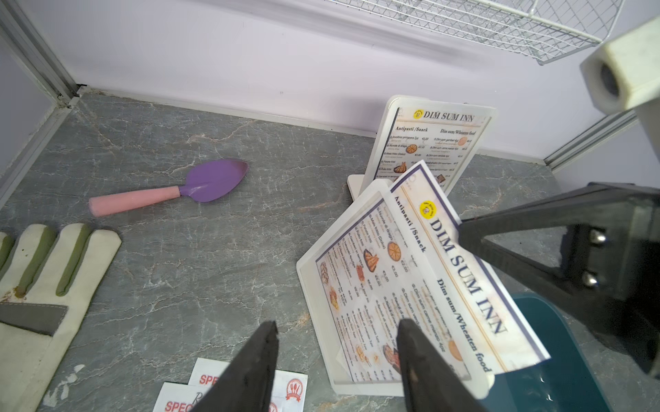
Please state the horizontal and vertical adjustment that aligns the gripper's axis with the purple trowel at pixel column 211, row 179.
left 8.2 in, down 2.3 in
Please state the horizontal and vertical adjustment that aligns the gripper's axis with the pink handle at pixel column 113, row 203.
left 12.0 in, down 2.3 in
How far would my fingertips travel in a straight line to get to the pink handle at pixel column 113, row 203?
15.1 in
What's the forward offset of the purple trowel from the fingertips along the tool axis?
12.2 in
